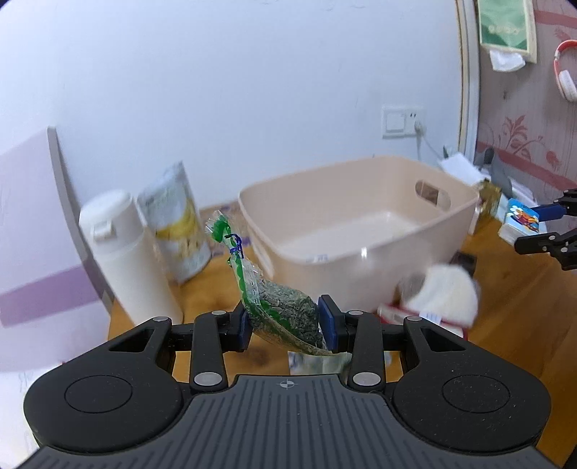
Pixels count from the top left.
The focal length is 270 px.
nearer the camera? the spot at 322,24 or the spot at 184,344
the spot at 184,344
What distance separates the spot at 248,38 from the camera?
roughly 44.9 centimeters
Estimate the true distance between the spot at 93,84 and the spot at 262,55.
roughly 36.3 centimeters
Depth to the spot at 93,84, please.
roughly 37.2 centimeters
depth from camera for the spot at 209,99
roughly 48.9 centimeters
Looking at this photo, what's the depth of the spot at 298,93?
roughly 55.0 centimeters
